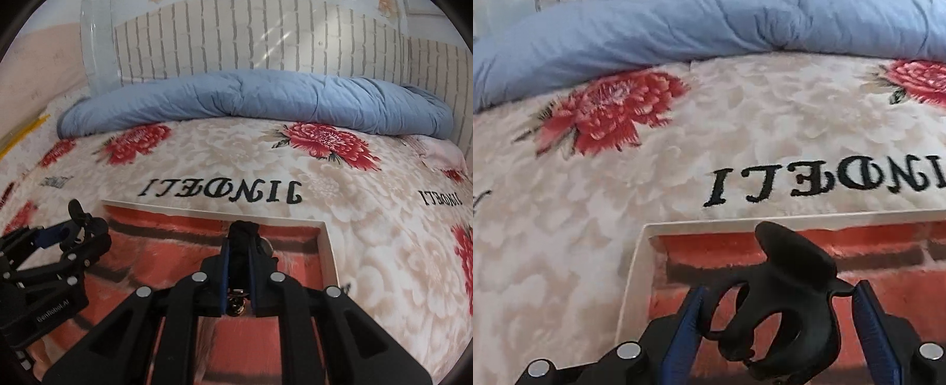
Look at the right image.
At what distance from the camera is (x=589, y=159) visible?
368 millimetres

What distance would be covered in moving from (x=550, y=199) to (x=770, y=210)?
0.765ft

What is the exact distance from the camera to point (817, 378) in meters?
0.155

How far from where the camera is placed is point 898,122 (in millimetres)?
338

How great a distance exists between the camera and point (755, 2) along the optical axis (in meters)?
0.505

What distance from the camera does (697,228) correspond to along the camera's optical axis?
0.222 meters

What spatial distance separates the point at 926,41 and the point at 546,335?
0.713 m

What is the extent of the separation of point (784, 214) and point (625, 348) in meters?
0.201

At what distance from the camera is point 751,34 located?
0.530 metres

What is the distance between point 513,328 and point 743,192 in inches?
9.20

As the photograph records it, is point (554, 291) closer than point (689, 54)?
Yes

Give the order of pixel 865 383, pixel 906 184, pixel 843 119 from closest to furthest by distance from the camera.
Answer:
pixel 865 383
pixel 906 184
pixel 843 119

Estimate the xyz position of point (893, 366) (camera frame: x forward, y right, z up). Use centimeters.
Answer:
(6.0, 4.3, -4.3)

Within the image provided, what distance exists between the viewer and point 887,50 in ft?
1.633

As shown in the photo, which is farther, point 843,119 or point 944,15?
point 944,15

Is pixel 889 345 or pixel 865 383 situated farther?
pixel 865 383

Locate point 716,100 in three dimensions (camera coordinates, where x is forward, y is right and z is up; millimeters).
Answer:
(431, 5, 126)

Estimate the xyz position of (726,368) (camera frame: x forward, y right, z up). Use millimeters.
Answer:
(169, 6, -103)

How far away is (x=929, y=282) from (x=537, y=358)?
290 mm

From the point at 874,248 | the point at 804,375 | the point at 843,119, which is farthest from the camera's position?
the point at 843,119

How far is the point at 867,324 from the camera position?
8.2 centimetres

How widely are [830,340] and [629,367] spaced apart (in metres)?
0.067

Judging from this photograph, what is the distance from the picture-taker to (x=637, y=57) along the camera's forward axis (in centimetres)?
55.6
